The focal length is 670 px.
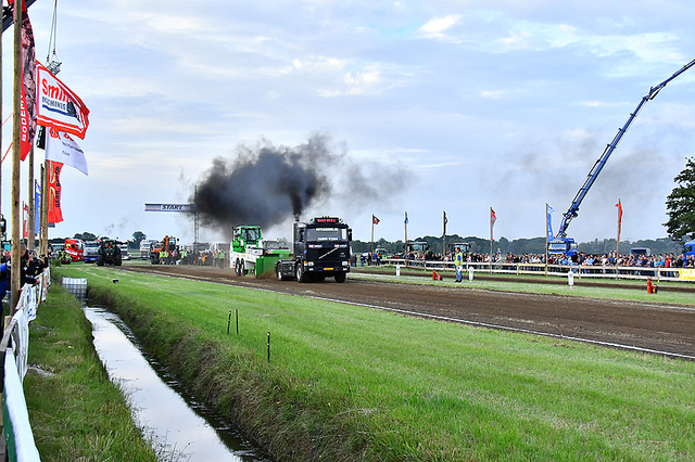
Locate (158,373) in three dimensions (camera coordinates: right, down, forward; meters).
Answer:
(-3.86, 2.91, 13.66)

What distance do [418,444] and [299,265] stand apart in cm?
3194

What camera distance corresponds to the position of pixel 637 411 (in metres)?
7.20

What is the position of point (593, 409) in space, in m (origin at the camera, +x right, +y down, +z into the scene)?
(2.67, 1.94, 7.29)

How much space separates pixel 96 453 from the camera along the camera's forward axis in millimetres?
6445

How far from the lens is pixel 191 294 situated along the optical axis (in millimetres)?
25531

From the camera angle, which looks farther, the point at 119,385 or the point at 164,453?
the point at 119,385

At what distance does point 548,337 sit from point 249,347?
20.6ft

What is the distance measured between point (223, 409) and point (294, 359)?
136cm

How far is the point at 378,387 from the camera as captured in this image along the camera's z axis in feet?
26.7

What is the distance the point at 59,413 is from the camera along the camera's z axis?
7746 millimetres

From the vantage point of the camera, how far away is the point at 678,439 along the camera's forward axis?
6.19 metres

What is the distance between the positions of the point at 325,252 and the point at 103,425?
2939 centimetres

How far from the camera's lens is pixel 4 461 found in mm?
4699

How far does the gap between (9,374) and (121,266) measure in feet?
209

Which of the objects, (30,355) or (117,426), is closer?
(117,426)

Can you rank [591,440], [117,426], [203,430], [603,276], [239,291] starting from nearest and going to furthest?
[591,440], [117,426], [203,430], [239,291], [603,276]

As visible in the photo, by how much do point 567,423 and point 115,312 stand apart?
2102 centimetres

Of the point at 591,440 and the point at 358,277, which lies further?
the point at 358,277

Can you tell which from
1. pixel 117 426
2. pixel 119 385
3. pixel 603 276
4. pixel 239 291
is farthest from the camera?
pixel 603 276

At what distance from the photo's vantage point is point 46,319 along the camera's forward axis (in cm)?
1647

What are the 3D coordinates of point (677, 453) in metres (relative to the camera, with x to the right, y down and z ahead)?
(2.84, 1.92, 5.77)

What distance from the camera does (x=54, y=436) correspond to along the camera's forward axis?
22.6 ft
